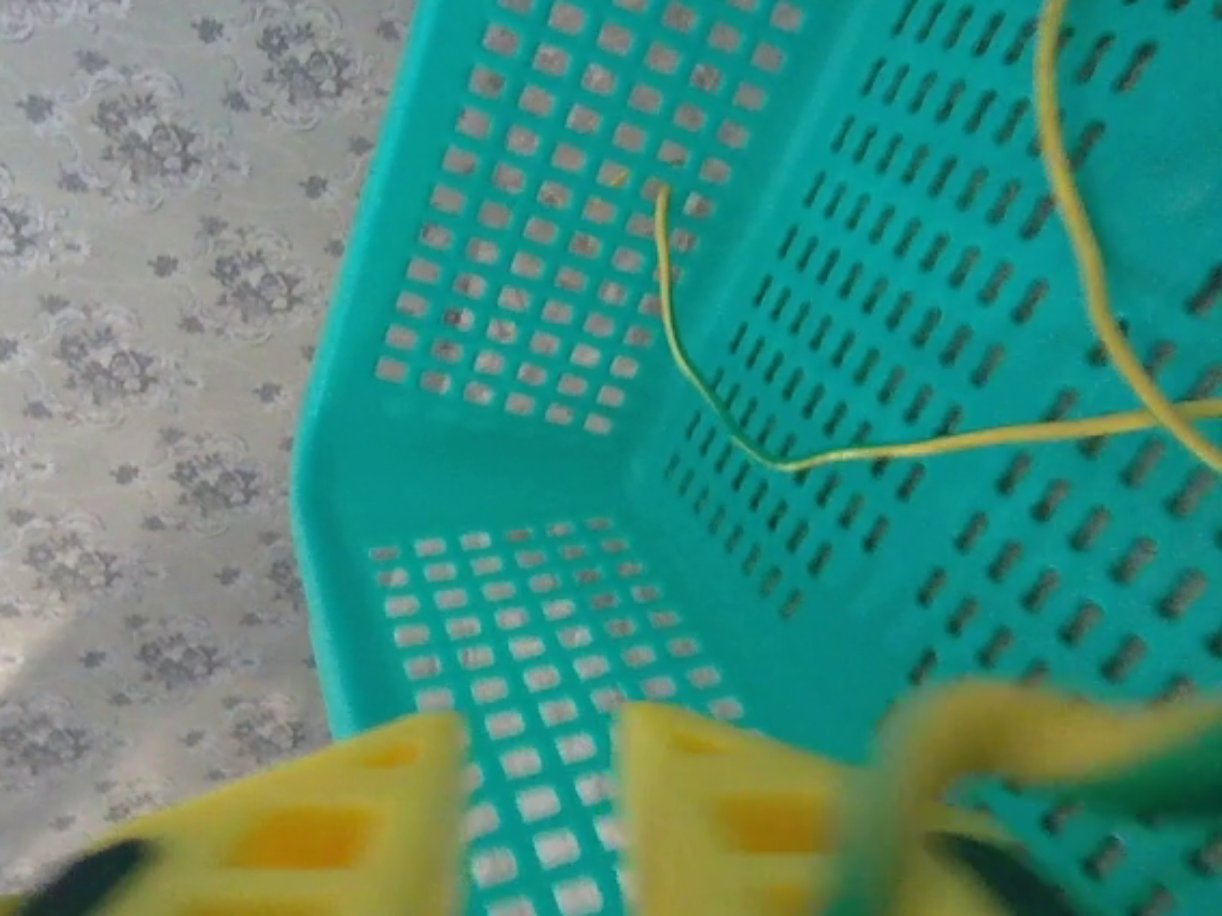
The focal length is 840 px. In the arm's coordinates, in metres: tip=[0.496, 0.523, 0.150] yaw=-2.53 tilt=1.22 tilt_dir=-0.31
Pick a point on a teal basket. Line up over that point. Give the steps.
Teal basket: pixel (539, 539)
Spot straight below the gripper: (1113, 749)
Error right in the picture ≈ -0.124 m
Error up in the picture ≈ 0.065 m
Picture right, in the arm's axes = (cos(yaw), sin(yaw)) = (cos(-2.53), sin(-2.53)) = (-0.819, -0.574)
Picture up, in the arm's axes = (-sin(yaw), cos(yaw)) = (0.574, -0.819)
Move = error right * picture right + error up * picture up = -0.124 * (-0.819, -0.574) + 0.065 * (0.574, -0.819) = (0.139, 0.018) m
Goal = tip + move = (0.496, 0.523) + (0.139, 0.018) = (0.635, 0.541) m
Length of the move = sqrt(0.139^2 + 0.018^2) = 0.140 m
Lined up before moving (within 0.02 m)? 0.140 >= 0.02, so no
